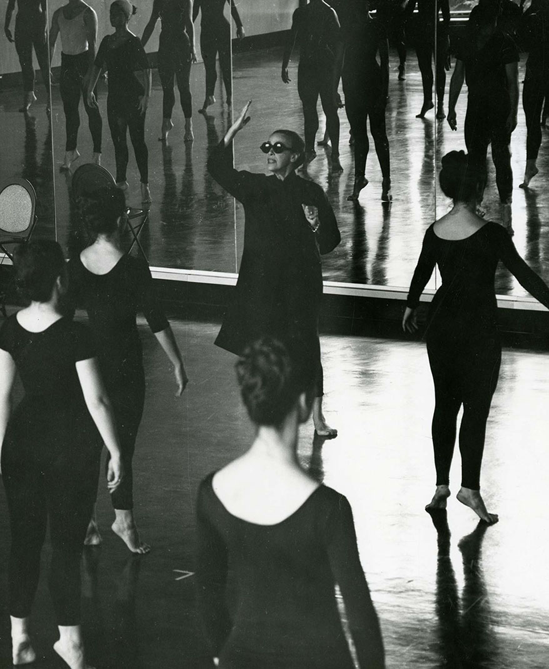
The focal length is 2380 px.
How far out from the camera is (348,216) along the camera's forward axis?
777 cm

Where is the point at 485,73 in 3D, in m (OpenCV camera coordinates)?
(0.63, -0.78, 7.08)

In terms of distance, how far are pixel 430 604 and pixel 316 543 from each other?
215cm

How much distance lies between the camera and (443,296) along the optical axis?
6.27 metres

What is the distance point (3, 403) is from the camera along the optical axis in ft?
18.3

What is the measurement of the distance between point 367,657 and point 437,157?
4.53 metres

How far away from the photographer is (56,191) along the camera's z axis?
7.04 m

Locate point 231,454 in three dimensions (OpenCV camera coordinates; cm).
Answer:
(-13, 36, 702)

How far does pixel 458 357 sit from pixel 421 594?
923 millimetres

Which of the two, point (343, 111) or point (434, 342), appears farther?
point (343, 111)

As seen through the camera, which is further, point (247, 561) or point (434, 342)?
point (434, 342)

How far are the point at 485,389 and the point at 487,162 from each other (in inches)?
50.7

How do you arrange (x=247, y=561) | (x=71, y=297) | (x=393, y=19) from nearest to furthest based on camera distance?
(x=247, y=561) → (x=71, y=297) → (x=393, y=19)

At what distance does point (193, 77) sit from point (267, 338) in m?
4.32

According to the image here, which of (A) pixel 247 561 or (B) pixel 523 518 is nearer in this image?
(A) pixel 247 561

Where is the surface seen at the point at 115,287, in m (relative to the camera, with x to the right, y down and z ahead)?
(-0.42, -0.12, 6.27)

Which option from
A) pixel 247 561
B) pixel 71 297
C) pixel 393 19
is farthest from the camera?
pixel 393 19

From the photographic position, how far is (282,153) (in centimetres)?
622

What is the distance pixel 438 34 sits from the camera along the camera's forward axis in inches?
283

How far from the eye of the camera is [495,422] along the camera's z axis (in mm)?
7551

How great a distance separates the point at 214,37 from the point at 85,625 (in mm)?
2493

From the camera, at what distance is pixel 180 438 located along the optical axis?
768 cm

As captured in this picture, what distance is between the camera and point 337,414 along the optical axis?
7609 mm
